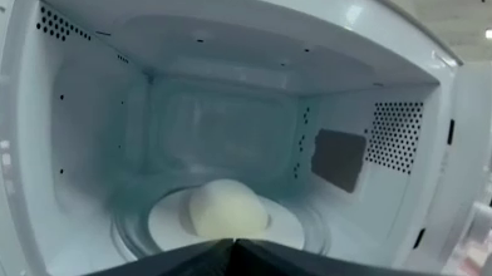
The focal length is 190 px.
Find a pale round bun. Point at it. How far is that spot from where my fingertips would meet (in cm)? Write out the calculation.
Where the fingertips would meet: pixel (242, 231), depth ≈ 11.0 cm
Pale round bun: pixel (226, 207), depth ≈ 16.6 cm
Ahead = object depth − fingertip depth = 16.6 − 11.0 = 5.6 cm
Right of the fingertips ≈ -1.0 cm
Down from the fingertips ≈ 0.4 cm
Straight-line distance = √(ahead² + right² + down²) = √(5.6² + (-1.0)² + 0.4²) = 5.7 cm
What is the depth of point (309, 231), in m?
0.200
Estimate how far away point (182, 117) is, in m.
0.341
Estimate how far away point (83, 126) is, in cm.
15.6
